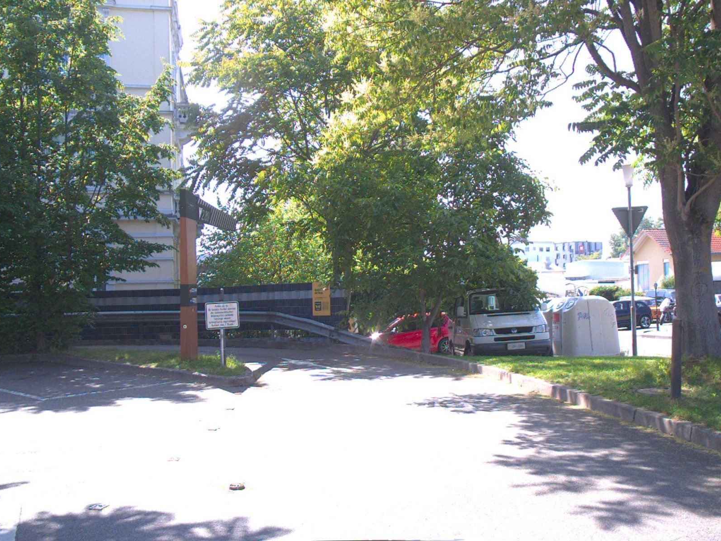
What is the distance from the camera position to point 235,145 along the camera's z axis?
18.9m

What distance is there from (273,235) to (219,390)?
45.0 ft

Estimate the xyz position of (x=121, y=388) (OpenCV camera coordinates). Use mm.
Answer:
(-4070, 1916, 12461)

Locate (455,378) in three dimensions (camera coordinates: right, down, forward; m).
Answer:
(1.58, 1.72, 12.14)

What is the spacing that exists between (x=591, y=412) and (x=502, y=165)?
10.3 m

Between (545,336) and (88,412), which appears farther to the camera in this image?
(545,336)

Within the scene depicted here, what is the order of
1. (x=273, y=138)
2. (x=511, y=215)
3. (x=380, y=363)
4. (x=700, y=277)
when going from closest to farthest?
1. (x=700, y=277)
2. (x=380, y=363)
3. (x=511, y=215)
4. (x=273, y=138)

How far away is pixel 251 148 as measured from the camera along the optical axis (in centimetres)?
2250

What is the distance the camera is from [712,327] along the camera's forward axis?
9.53 metres

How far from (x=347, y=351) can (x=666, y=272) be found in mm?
50231

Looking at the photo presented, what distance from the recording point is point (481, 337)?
53.1ft

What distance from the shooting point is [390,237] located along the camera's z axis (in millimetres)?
17372

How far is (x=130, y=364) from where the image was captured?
14515mm

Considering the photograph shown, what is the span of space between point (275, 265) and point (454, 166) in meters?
8.81

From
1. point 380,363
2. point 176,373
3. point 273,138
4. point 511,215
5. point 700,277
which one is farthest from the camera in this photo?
point 273,138

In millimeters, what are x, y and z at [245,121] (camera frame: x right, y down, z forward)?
(-3011, -3707, 19063)

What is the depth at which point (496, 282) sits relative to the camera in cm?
1674

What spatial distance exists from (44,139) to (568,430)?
14.9m

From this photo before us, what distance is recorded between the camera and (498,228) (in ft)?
60.2

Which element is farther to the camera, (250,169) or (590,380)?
(250,169)

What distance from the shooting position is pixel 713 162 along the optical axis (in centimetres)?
889

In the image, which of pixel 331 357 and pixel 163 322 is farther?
pixel 163 322

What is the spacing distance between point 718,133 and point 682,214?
1084 millimetres
